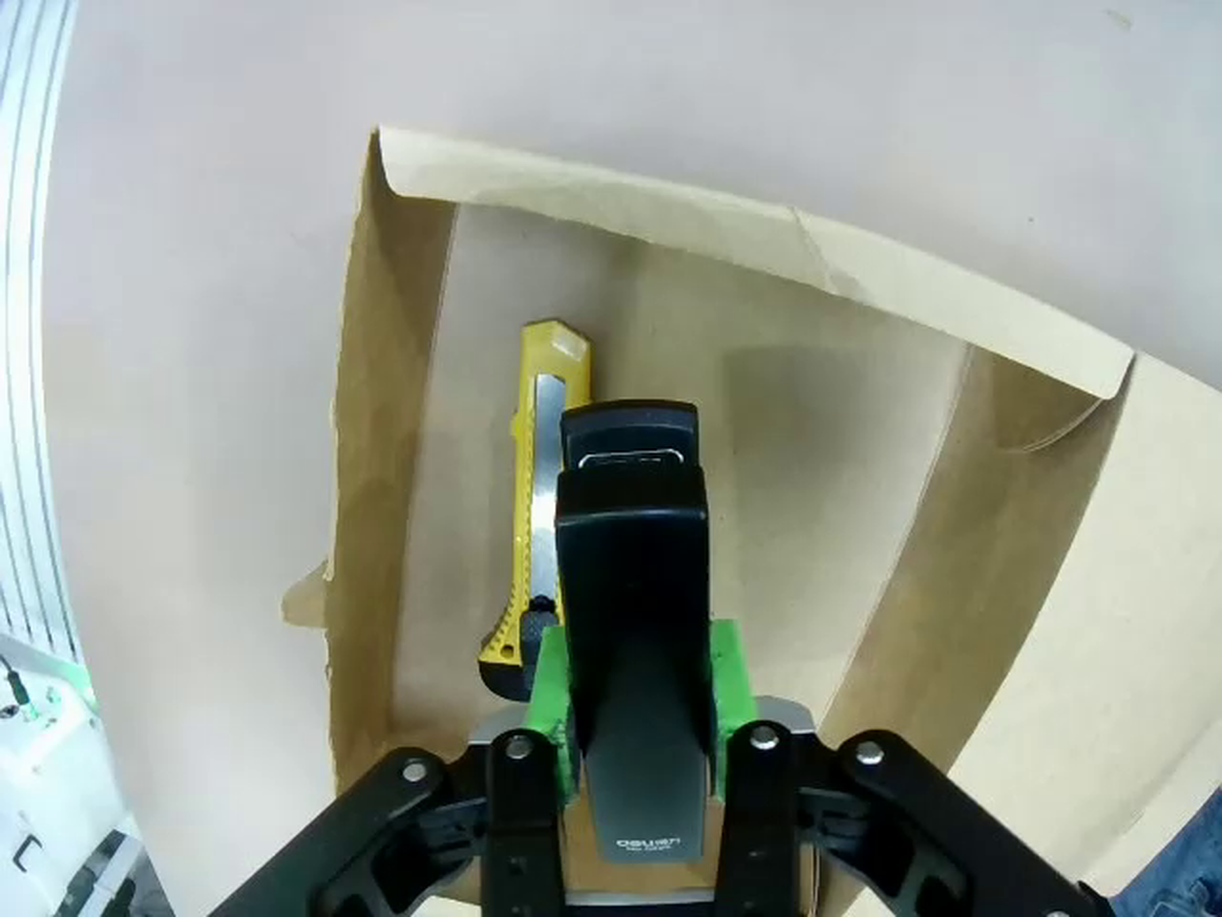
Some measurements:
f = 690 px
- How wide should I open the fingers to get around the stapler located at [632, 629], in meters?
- Best guess: 0.025 m.
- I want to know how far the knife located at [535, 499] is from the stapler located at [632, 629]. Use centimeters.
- Looks like 12.1 cm.
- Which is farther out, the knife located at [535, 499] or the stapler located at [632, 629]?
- Farther: the knife
